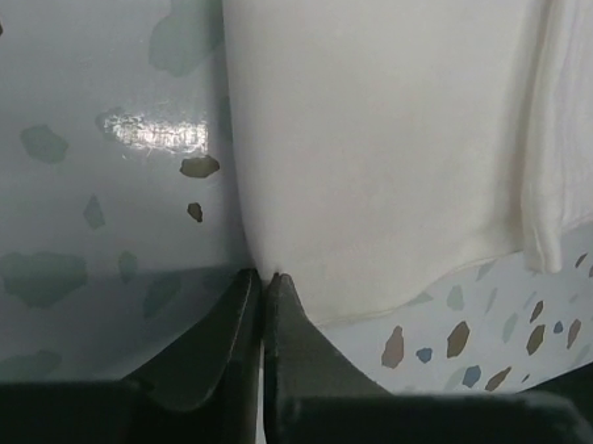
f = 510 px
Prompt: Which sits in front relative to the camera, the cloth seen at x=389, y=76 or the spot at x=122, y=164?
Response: The spot at x=122, y=164 is closest.

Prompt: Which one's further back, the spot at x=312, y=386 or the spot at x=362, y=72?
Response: Farther: the spot at x=362, y=72

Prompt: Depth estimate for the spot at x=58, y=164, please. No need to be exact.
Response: Looks like 0.11 m.

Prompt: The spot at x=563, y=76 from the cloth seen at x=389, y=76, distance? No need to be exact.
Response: Just about 0.09 m.

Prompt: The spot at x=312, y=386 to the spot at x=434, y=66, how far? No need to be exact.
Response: Straight line: 0.12 m.

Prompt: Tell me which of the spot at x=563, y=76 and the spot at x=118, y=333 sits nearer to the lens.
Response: That's the spot at x=118, y=333.

